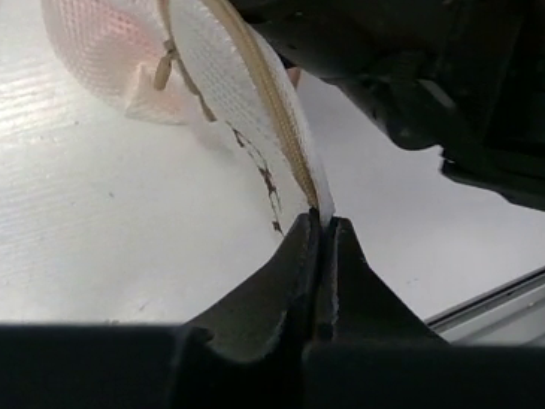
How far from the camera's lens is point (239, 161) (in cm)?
41.7

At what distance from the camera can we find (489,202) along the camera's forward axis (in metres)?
0.469

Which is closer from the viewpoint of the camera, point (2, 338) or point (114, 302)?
point (2, 338)

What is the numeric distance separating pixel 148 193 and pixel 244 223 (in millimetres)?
68

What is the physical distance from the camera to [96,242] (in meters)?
0.398

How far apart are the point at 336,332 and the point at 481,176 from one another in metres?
0.132

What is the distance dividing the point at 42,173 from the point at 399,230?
0.253m

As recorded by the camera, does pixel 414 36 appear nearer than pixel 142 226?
Yes

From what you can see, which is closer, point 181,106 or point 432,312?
point 181,106

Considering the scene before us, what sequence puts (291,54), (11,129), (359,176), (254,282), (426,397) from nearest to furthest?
(426,397) < (254,282) < (291,54) < (11,129) < (359,176)

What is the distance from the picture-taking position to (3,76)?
379mm

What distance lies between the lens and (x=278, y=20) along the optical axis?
0.544 feet

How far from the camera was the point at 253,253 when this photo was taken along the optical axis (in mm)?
424

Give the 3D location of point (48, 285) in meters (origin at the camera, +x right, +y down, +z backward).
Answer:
(-0.139, 0.050, -0.393)

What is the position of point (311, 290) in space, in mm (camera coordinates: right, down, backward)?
(7, 14, -97)

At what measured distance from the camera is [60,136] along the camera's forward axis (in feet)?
1.277

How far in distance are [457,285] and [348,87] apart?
1.006 feet

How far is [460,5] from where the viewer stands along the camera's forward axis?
0.176 m

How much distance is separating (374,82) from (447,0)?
0.126 ft

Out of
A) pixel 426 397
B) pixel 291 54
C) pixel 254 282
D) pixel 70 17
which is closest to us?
pixel 426 397

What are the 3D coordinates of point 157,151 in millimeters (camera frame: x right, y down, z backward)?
(-76, -36, -404)

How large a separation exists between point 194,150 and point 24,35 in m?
0.127

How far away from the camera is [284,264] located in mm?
108
